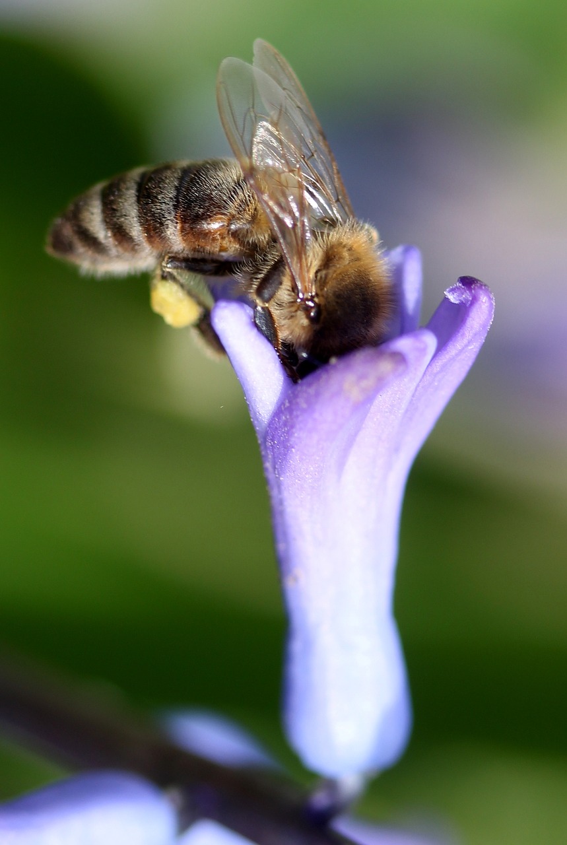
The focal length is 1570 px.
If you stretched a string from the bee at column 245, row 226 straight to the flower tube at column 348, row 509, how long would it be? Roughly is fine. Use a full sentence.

The bee at column 245, row 226 and the flower tube at column 348, row 509 are 1cm apart.

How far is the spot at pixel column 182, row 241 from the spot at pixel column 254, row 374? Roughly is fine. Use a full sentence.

Measured in 3D, the distance from the spot at pixel column 182, row 241 to the spot at pixel column 254, row 374 is 1cm.

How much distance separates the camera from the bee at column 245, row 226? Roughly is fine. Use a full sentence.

The image puts the bee at column 245, row 226 at a depth of 6cm.

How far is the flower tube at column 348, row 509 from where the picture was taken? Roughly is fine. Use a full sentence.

The distance from the camera to the flower tube at column 348, row 509 is 5cm.

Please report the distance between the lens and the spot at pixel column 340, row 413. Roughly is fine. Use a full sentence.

The scene depth at the spot at pixel column 340, row 413 is 5cm.

